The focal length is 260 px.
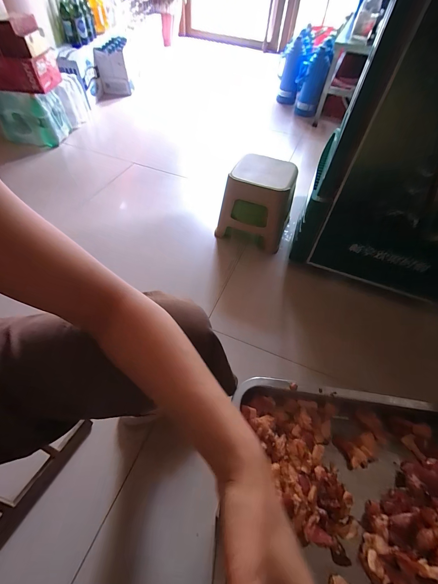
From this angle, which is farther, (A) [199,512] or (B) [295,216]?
(B) [295,216]

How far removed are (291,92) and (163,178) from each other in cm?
134.6

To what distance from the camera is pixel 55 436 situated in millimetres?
430

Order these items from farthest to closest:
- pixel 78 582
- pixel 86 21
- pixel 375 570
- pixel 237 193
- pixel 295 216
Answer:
pixel 86 21 → pixel 295 216 → pixel 237 193 → pixel 78 582 → pixel 375 570

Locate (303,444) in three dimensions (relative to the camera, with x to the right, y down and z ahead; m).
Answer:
(0.106, 0.189, 0.329)

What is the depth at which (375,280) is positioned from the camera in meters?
0.927

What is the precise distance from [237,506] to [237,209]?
1.005m

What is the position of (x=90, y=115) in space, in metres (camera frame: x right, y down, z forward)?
(-1.006, -1.392, 2.070)

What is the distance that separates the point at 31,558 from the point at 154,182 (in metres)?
1.646

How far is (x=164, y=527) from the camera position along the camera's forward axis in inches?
24.67

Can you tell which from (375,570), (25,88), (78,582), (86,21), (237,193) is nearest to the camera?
(375,570)

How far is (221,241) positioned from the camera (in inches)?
46.95

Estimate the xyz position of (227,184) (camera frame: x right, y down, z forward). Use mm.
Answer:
(37, -429, 1050)

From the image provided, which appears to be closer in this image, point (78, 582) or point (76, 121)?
point (78, 582)

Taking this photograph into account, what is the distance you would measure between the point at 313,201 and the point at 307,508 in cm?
78.4

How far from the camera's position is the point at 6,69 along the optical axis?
1.405 m

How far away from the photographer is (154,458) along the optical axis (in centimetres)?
72.8

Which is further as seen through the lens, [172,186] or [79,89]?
[79,89]

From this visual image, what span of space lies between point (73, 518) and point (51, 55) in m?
2.231

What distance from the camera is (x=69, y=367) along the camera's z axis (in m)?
0.392

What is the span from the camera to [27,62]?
1376mm

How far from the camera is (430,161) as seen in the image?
0.640 m

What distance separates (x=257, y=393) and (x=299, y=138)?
7.430 feet
